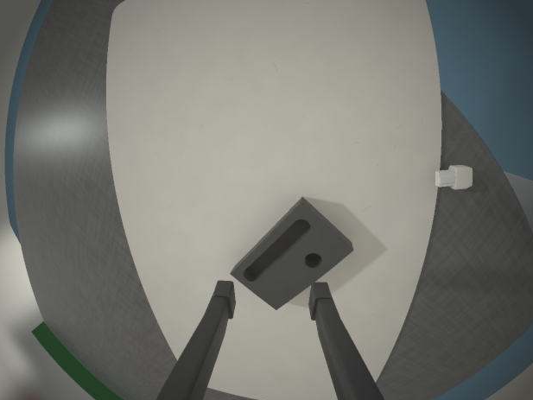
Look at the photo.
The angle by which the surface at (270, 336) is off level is 0 deg.
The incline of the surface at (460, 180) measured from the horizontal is 1 deg.
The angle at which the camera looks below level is 69 deg.
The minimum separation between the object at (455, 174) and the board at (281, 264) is 8.5 cm.
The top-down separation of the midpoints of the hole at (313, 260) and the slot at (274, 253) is 3.2 cm.
